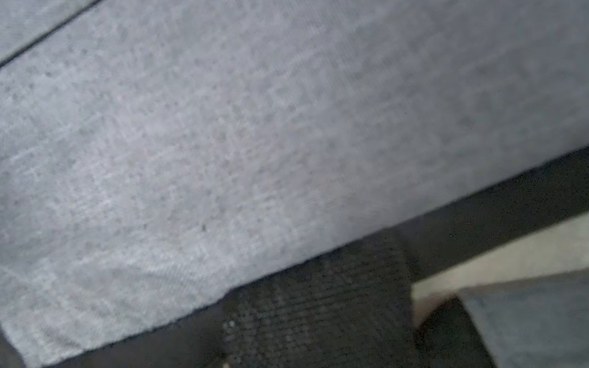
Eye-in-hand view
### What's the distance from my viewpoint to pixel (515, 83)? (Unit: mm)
91

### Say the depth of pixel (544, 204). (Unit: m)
0.093

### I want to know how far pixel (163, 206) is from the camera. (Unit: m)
0.083

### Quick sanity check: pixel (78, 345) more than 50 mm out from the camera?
yes

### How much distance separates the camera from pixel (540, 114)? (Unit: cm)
9.2

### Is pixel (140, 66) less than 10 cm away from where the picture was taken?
yes

